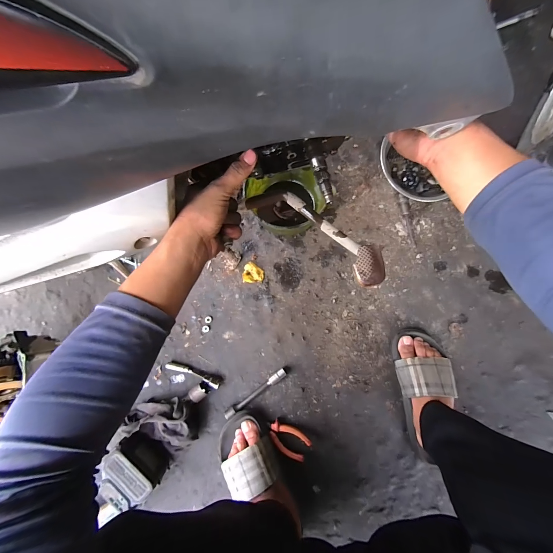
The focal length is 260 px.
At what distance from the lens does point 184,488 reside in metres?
0.540

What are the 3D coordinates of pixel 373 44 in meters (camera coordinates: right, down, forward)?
(0.057, -0.136, 0.152)

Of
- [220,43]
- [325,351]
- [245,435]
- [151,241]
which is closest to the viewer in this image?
[220,43]

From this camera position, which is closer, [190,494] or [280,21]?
[280,21]

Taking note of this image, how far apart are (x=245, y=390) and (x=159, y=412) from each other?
0.180 m

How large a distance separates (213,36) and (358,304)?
55.6cm

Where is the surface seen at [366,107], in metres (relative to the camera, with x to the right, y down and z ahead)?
(0.066, -0.125, 0.191)

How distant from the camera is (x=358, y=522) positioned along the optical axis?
539mm

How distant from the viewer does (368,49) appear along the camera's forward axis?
0.153 metres

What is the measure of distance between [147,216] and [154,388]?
0.468 m

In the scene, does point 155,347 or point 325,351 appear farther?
point 325,351

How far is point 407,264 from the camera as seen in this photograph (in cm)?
60.5

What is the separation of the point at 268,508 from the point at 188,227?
444 millimetres

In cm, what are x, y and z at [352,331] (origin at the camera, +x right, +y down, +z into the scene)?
(17.4, 12.5, 59.3)

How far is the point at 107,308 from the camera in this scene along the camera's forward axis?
0.240m

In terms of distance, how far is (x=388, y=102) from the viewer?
19.2cm

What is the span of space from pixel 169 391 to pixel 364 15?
25.70 inches

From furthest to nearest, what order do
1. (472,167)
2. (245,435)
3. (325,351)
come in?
(325,351) > (245,435) > (472,167)

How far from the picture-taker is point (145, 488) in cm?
47.4

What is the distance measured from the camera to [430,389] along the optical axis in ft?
1.633

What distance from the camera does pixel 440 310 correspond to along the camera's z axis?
59.4 cm

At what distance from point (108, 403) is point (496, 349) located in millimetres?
736
